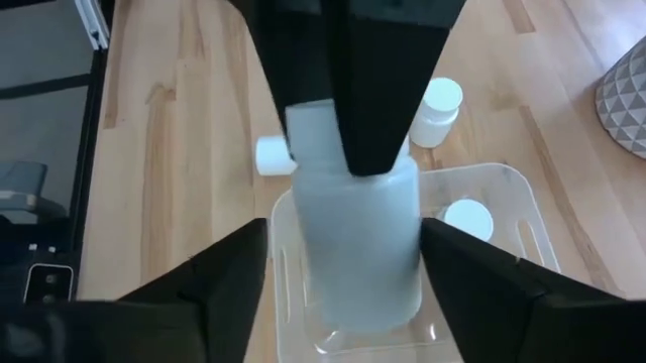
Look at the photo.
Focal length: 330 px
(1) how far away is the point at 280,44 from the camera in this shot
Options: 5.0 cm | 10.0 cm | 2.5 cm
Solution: 10.0 cm
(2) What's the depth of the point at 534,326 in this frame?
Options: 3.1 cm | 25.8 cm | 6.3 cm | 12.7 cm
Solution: 6.3 cm
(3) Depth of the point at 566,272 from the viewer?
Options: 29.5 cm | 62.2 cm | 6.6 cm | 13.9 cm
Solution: 29.5 cm
